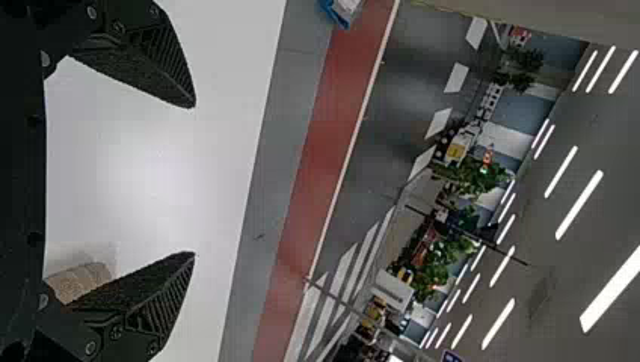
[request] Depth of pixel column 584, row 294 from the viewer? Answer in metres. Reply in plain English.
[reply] Roughly 3.70m.
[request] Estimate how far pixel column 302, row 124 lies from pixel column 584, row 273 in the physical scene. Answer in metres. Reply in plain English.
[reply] They're about 4.08m apart.
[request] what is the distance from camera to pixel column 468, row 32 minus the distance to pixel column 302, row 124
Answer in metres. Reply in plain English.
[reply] 3.57m, approximately.
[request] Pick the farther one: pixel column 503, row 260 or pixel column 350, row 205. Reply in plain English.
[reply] That's pixel column 503, row 260.
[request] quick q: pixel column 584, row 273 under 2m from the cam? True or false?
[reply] False.
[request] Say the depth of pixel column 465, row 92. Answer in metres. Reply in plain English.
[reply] Close to 8.62m.
